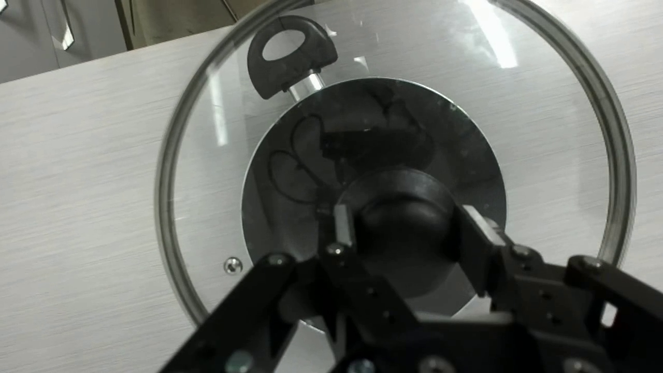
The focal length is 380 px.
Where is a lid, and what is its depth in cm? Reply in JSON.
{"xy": [484, 86], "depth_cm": 44.8}
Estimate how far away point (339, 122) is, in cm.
20.3
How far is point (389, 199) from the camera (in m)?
0.155
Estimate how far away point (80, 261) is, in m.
0.459
